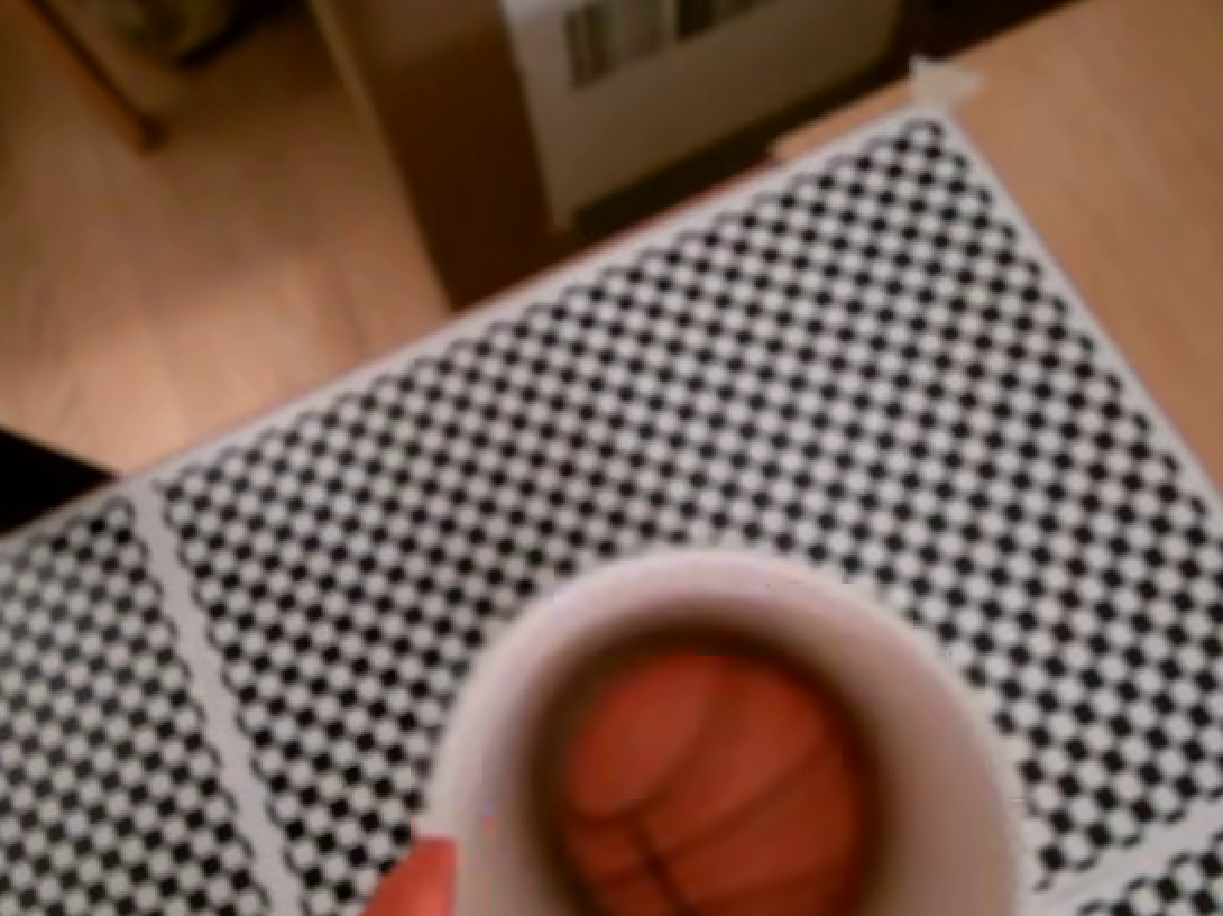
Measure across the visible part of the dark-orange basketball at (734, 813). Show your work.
True size ~ 6.8 cm
Edges: (550, 806), (875, 820)
Size in pixels = sqrt((875 - 550)**2 + (820 - 806)**2) = 325 px
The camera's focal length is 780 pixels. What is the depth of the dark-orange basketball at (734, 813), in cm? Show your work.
Distance from the camera = focal length * true size / size in pixels = 780 * 6.8 / 325 = 16.3 cm
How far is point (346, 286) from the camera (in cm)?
76.1
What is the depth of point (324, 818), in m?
0.214
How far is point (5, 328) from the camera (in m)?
0.779
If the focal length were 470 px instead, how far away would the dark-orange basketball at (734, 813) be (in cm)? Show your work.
Distance from the camera = focal length * true size / size in pixels = 470 * 6.8 / 325 = 9.8 cm
